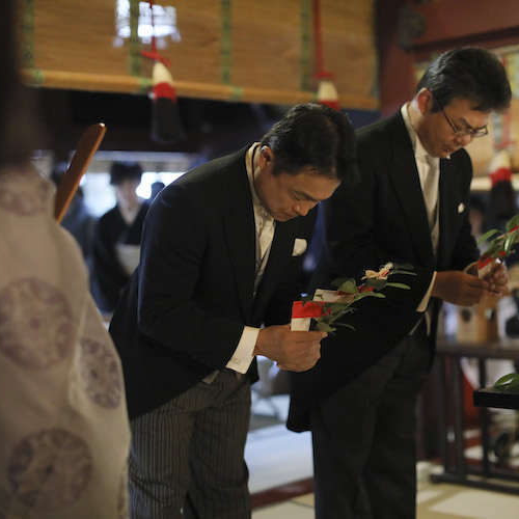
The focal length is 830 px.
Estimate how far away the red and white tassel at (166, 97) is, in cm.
328.9
